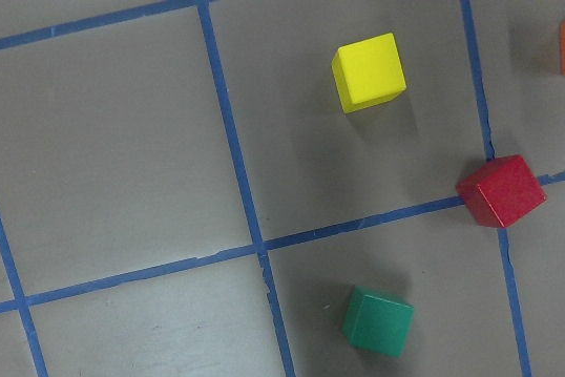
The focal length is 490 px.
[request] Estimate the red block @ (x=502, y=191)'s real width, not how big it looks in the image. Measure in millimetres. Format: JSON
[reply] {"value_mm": 63}
